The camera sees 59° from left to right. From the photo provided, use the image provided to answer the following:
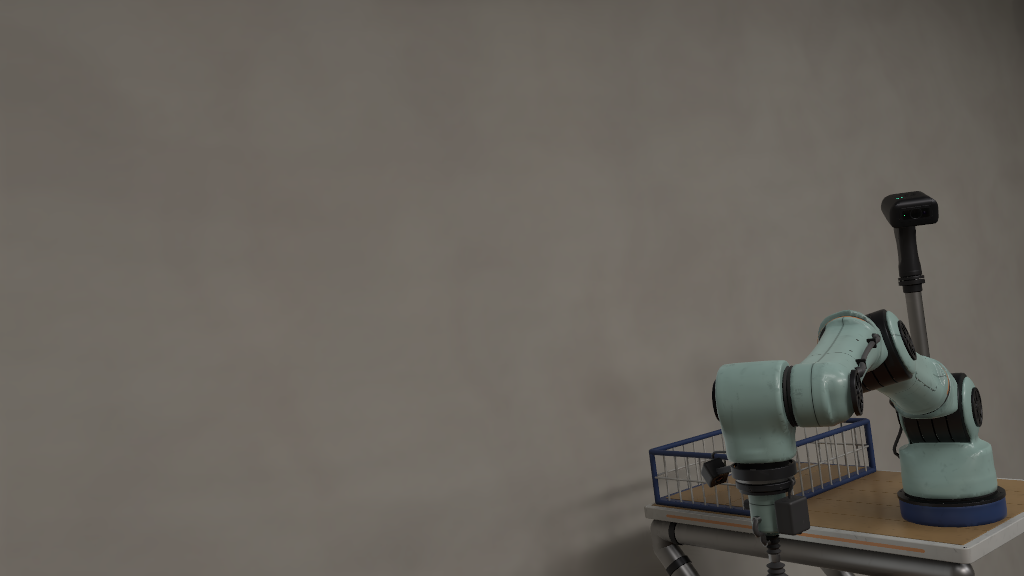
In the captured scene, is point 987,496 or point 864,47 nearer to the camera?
point 987,496

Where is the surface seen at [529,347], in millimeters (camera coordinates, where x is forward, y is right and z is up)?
(2076, 40, -137)

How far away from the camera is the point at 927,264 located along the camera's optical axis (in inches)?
128.16

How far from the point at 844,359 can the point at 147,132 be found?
122.5 centimetres

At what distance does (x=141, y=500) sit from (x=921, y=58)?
10.167ft

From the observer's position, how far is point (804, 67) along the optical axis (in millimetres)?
2886

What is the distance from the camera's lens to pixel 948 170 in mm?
3423

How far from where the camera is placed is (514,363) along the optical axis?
2.045 m

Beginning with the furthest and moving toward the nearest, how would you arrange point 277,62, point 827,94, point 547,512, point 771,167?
point 827,94 → point 771,167 → point 547,512 → point 277,62

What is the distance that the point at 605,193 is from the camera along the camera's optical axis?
2.277m

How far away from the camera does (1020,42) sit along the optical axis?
3.951 meters

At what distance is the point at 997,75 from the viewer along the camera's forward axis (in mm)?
3773

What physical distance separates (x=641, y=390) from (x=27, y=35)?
1.542 meters

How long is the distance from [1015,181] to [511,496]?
114.64 inches

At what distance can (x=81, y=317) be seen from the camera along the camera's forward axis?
1.493 meters

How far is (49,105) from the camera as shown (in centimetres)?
149.4

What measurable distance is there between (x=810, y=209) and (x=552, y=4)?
3.706ft

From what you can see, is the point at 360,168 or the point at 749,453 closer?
the point at 749,453

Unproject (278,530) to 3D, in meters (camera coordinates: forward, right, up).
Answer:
(1.666, -0.432, -0.449)

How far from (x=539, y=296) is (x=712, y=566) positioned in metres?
0.903

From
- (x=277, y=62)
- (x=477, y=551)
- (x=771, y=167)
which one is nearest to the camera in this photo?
(x=277, y=62)

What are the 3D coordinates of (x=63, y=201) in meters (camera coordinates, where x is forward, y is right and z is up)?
(1.493, -0.744, 0.143)

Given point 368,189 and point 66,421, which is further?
point 368,189
